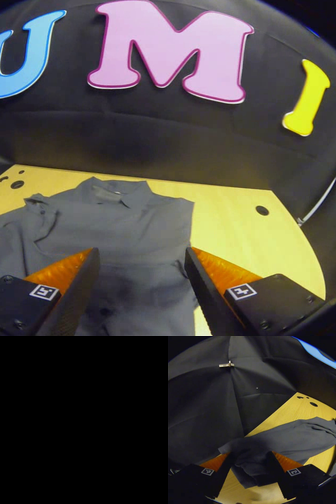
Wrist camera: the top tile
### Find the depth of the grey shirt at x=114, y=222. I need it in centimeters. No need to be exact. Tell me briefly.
Approximately 37 centimetres.

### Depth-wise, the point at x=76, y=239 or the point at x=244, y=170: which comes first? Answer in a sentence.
That would be the point at x=76, y=239.

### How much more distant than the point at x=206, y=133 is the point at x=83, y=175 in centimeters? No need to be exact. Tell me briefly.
Roughly 9 centimetres.

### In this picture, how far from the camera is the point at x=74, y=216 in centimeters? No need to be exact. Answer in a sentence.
It's roughly 35 centimetres from the lens.

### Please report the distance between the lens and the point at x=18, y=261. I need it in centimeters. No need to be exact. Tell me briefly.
18 centimetres, roughly.

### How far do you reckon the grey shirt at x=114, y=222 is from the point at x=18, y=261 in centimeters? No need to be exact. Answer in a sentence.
The distance is about 25 centimetres.

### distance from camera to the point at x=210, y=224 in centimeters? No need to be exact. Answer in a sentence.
Its depth is about 42 centimetres.

